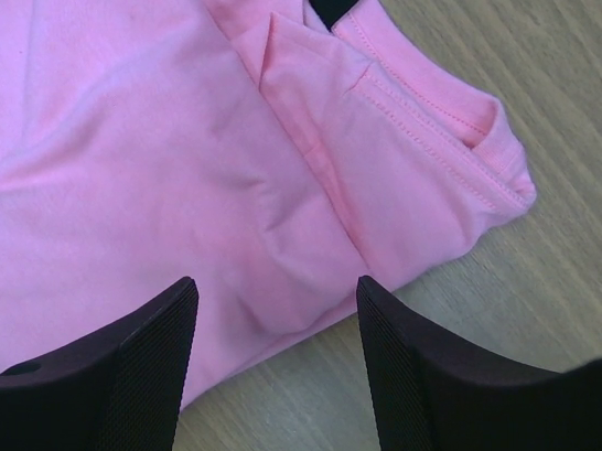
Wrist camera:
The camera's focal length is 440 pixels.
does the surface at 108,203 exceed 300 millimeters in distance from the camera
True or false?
False.

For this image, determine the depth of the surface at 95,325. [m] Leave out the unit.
0.170

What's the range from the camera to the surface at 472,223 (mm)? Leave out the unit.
172

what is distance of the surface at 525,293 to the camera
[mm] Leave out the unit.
188

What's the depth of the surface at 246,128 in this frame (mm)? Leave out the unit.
164

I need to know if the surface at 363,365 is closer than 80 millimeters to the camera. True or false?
False.

